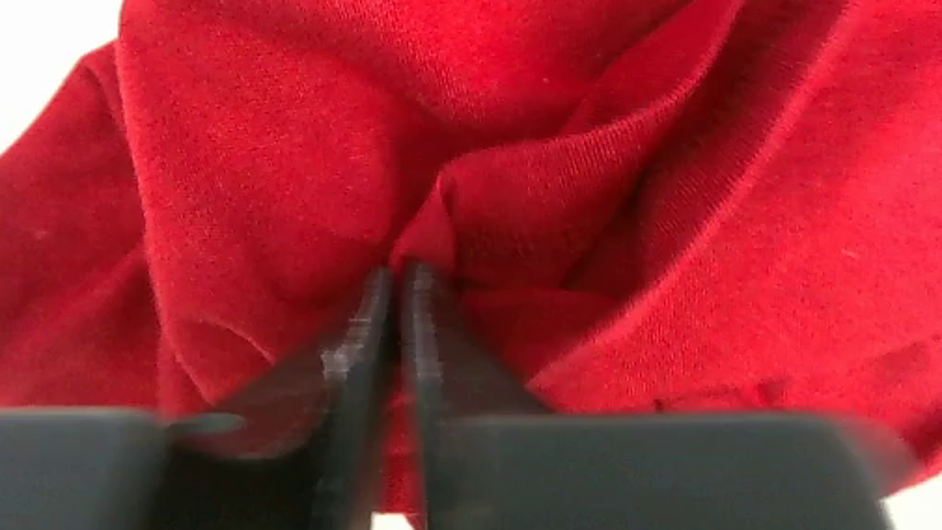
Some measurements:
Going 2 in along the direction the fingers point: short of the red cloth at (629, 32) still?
No
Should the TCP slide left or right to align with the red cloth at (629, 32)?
Right
